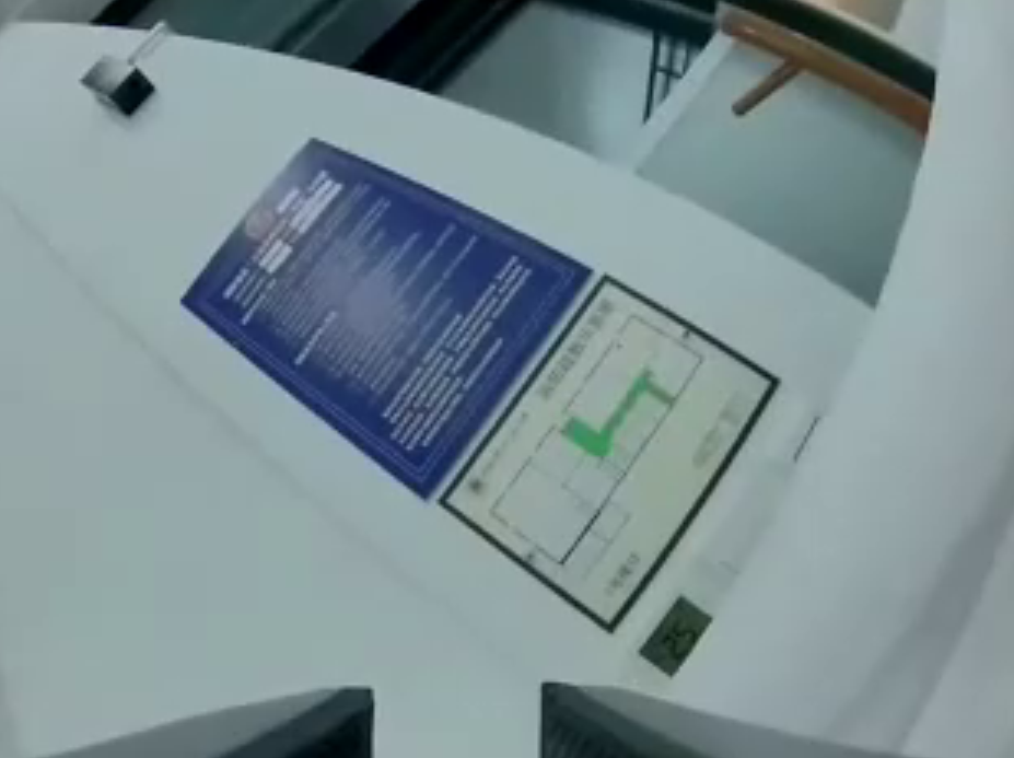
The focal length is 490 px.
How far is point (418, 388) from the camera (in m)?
0.52
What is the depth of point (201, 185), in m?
0.66
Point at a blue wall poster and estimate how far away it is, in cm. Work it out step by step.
Location: (385, 300)
Endpoints: (304, 401), (454, 201)
Span in the image = √((454 − 304)² + (401 − 201)²) = 250 px
True span ≈ 29.3 cm
Distance = focal length × true span / span in the image = 490 × 29.3 / 250 = 57.4 cm
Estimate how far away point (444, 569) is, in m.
0.48
